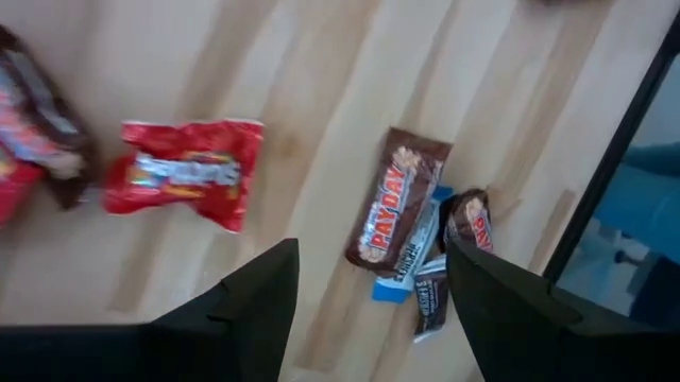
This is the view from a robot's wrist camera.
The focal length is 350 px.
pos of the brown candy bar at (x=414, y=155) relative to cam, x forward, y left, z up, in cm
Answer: (23.2, -4.8, 2.6)
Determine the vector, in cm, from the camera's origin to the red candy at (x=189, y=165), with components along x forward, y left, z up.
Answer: (18.9, 8.4, 1.6)
